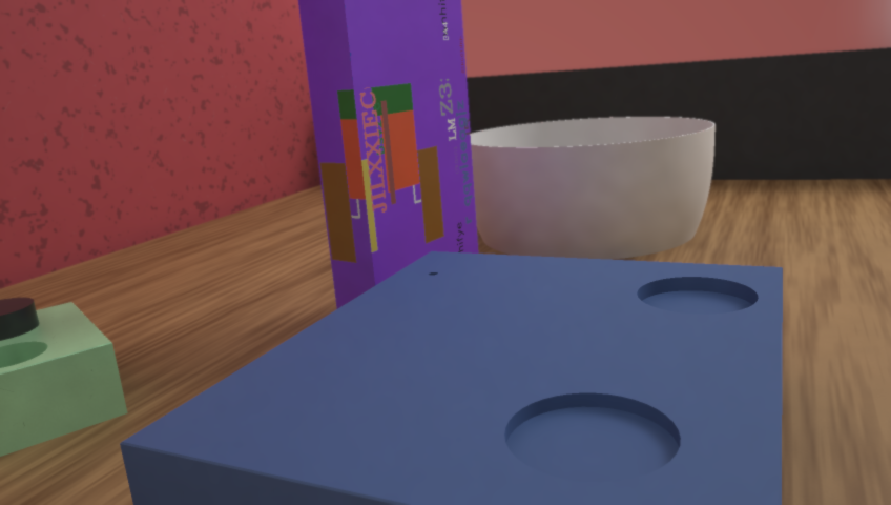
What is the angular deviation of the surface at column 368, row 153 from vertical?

0°.

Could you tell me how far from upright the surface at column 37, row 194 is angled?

0°.

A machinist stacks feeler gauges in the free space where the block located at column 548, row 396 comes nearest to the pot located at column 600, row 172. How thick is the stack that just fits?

158mm.

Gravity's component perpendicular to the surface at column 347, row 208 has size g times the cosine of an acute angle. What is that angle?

90°.

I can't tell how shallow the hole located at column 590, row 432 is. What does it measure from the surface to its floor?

5mm.

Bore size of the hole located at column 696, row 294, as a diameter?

46mm.

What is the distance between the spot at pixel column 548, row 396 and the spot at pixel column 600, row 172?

316mm.

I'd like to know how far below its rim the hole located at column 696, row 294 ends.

6mm.

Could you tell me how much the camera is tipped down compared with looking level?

15°.

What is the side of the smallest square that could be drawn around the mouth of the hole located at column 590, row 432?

46mm.

